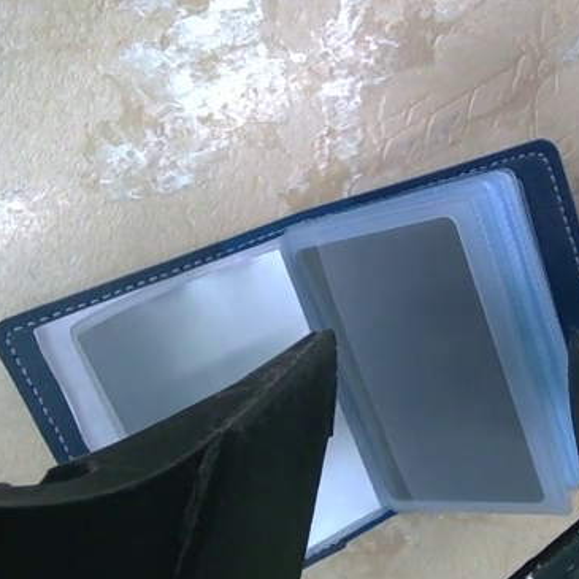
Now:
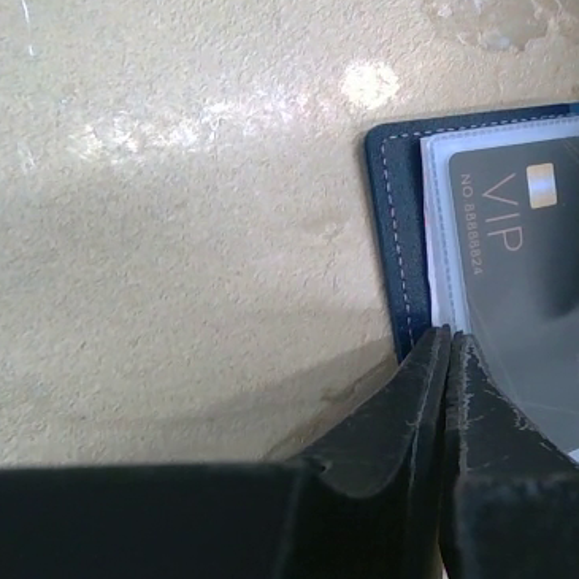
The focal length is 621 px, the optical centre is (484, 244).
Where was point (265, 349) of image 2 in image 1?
hidden
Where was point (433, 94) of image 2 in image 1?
[118, 255]
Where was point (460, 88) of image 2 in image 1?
[146, 239]
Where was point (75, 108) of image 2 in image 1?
out of view
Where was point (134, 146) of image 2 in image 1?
out of view
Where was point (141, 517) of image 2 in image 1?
on the gripper
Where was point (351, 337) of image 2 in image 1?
hidden
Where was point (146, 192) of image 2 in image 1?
out of view
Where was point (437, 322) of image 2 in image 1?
hidden
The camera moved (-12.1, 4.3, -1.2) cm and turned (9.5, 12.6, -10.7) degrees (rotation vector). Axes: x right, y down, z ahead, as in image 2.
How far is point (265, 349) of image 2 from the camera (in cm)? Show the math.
Same point in image 1: hidden, so can't triangulate
Estimated depth ≈ 13.2 cm
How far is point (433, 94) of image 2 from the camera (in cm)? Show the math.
Same point in image 1: (118, 255)
Lens distortion: small
Corrected for the turn = (118, 255) rotated by (-9.5, -12.6, 10.7) degrees = (-106, 274)
Shift in x = -106 − 433 = -539 px
Pixels from centre = -106 − 484 = -590 px
Depth = (focal length × move right − pixels from centre × move ahead) ÷ shift = (621 × (-12.1) − (-590) × (-1.2)) ÷ (-539) = (-7514.1 − 708) ÷ (-539) = -8222.1 ÷ (-539) = 15.3 cm
